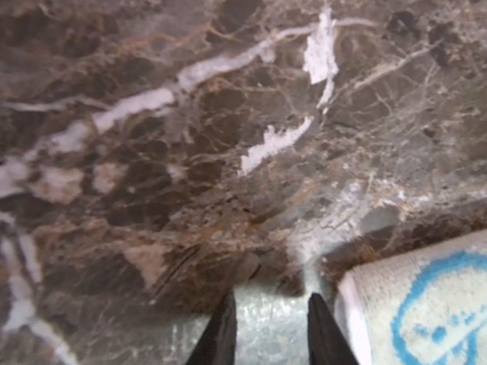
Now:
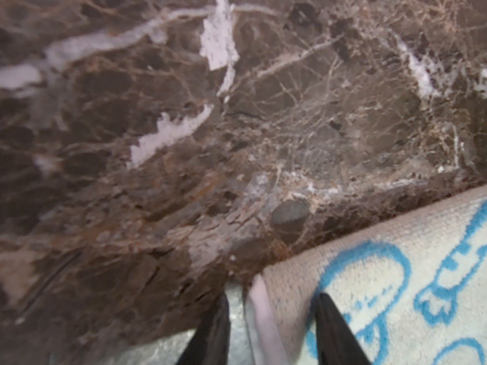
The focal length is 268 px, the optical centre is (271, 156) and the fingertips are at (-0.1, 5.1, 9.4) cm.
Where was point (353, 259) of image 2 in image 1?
[447, 269]
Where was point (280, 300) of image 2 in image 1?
[371, 299]
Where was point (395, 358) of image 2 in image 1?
out of view
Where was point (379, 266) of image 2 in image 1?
[475, 278]
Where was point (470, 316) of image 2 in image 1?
out of view
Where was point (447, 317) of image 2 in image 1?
out of view
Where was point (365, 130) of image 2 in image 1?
[460, 136]
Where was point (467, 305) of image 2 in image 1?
out of view
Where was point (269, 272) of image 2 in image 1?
[359, 270]
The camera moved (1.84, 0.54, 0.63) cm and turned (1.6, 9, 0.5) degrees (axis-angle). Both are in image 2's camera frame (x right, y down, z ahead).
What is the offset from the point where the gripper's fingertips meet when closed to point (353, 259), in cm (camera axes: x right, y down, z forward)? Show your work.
Match in image 1: (447, 269)
Lens distortion: small
With the camera's turn undone = (447, 269) rotated by (-1.6, -9, -0.5) degrees = (394, 267)
Parallax in x = 394 - 353 = 41 px
Pixels from centre = 394 - 271 = 123 px
Depth = (focal length * move right - pixels from centre * move ahead) / parallax = (268 * 1.84 - 123 * 0.63) / 41 = (493.12 - 77.49) / 41 = 415.63 / 41 = 10.1 cm
Right of the camera ≈ 3.1 cm
Down from the camera ≈ 3.6 cm
Offset = (right, down, depth) - fingertips = (3.1, 3.6, 10.1) - (-0.1, 5.1, 9.4) = (3.2, -1.5, 0.7) cm
Between the fingers? maybe
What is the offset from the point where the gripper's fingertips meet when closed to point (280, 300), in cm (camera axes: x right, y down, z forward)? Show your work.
Match in image 1: (371, 299)
Lens distortion: small
With the camera's turn undone = (371, 299) rotated by (-1.6, -9, -0.5) degrees = (328, 301)
Parallax in x = 328 - 280 = 48 px
Pixels from centre = 328 - 271 = 57 px
Depth = (focal length * move right - pixels from centre * move ahead) / parallax = (268 * 1.84 - 57 * 0.63) / 48 = (493.12 - 35.91) / 48 = 457.21 / 48 = 9.5 cm
Right of the camera ≈ 0.3 cm
Down from the camera ≈ 4.8 cm
Offset = (right, down, depth) - fingertips = (0.3, 4.8, 9.5) - (-0.1, 5.1, 9.4) = (0.4, -0.3, 0.1) cm
Between the fingers? yes
